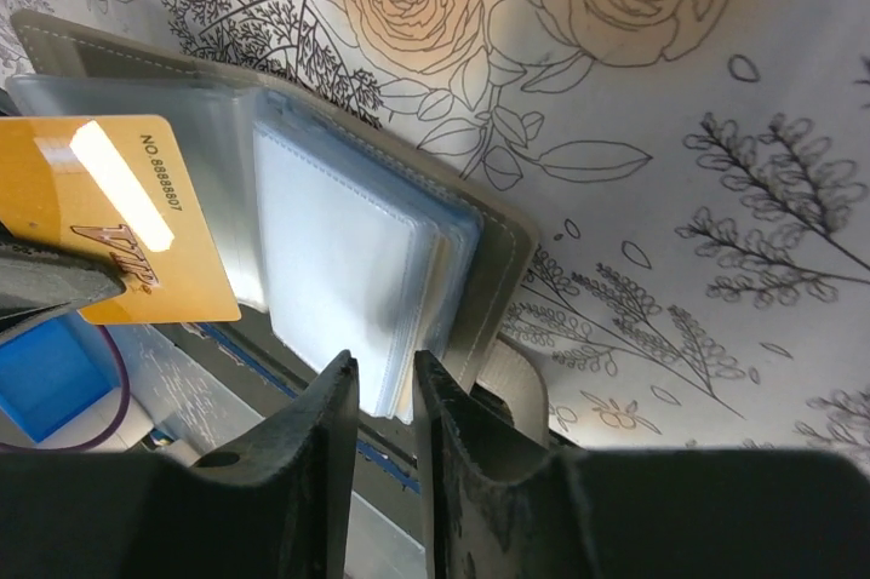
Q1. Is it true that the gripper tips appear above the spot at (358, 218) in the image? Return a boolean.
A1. false

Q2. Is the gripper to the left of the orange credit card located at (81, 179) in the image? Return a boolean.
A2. false

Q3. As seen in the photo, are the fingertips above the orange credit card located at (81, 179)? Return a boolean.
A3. false

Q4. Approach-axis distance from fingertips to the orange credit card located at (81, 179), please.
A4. 2.5 cm

